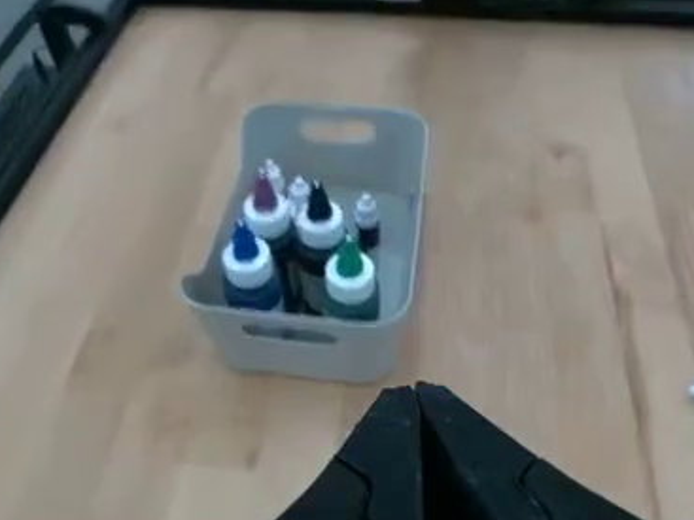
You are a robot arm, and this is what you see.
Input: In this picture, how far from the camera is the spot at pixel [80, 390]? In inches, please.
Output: 16.0 inches
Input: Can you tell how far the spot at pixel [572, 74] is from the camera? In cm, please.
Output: 62.8 centimetres
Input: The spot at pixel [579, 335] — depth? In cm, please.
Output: 42.5 centimetres
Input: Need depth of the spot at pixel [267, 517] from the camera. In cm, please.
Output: 34.9 centimetres
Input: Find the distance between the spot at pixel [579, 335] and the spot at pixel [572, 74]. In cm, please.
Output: 32.1 centimetres
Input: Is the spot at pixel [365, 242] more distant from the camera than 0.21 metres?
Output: Yes
